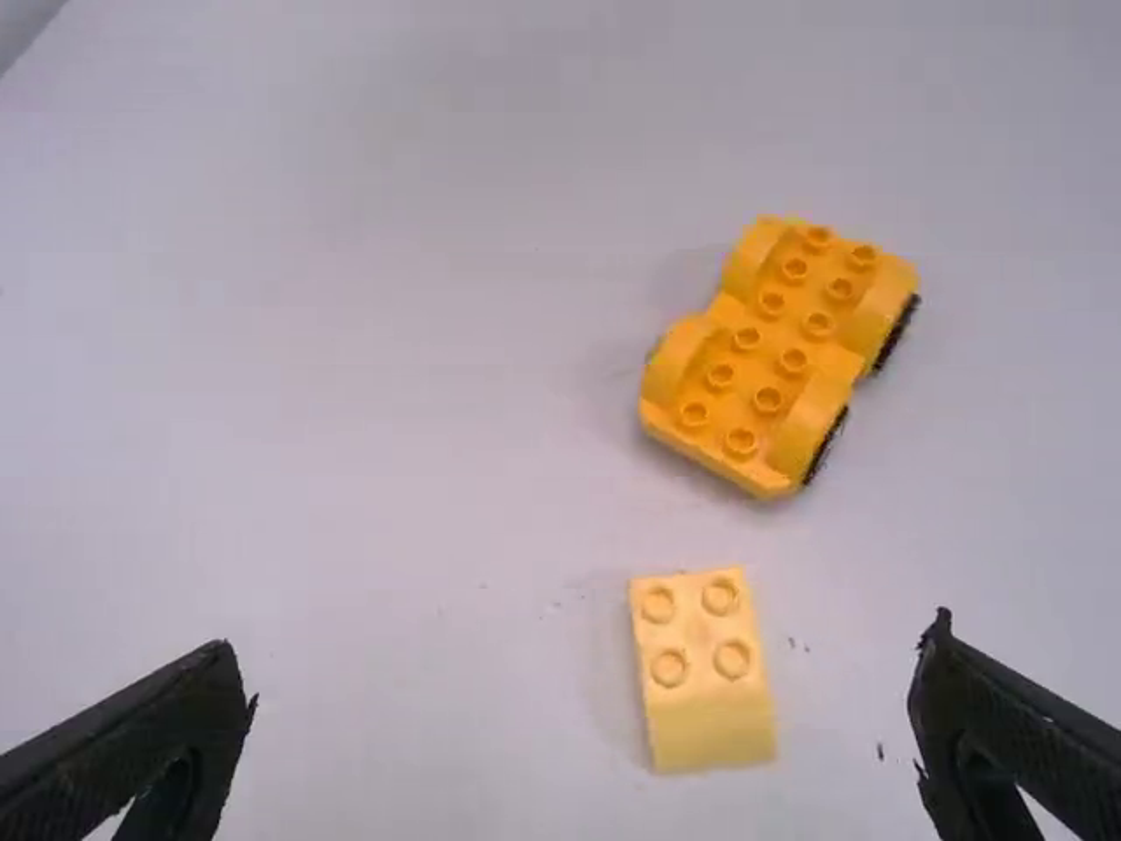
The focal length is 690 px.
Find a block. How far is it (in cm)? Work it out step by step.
Location: (703, 675)
Endpoints: (690, 573), (716, 766)
Span in the image = sqrt((716 - 690)^2 + (766 - 573)^2) = 195 px
Actual span: about 4.9 cm
Depth = focal length * actual span / span in the image = 690 * 4.9 / 195 = 17.3 cm
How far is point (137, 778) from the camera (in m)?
0.072
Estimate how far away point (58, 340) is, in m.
0.284
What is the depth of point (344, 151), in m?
0.315
